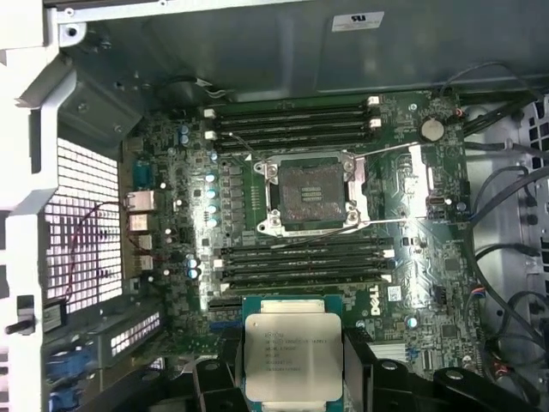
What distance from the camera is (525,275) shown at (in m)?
0.315

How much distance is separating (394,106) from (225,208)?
0.608 feet

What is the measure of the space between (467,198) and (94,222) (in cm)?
31.5

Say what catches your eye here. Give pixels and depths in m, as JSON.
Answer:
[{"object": "motherboard", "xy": [403, 225], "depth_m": 0.310}, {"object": "silvery metal lid", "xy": [293, 355], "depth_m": 0.145}, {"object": "open socket", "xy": [309, 193], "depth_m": 0.313}]

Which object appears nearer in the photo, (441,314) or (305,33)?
(305,33)

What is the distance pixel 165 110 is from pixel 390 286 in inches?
10.57

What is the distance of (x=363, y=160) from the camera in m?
0.302

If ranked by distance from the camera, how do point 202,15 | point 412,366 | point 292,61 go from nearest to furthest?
1. point 202,15
2. point 292,61
3. point 412,366

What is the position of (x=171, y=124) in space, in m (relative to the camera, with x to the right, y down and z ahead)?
(-0.099, -0.083, 0.327)

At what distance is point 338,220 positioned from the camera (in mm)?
309

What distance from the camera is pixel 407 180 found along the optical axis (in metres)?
0.312

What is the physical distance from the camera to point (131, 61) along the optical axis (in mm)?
234

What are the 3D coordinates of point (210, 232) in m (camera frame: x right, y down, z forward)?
(-0.060, 0.021, 0.318)

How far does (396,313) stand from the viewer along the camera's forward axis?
12.02 inches

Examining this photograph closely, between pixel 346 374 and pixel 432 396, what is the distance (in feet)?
0.136

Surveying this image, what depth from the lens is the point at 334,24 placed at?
0.696 feet

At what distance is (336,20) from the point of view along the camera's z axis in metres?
0.207

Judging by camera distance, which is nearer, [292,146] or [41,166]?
[41,166]
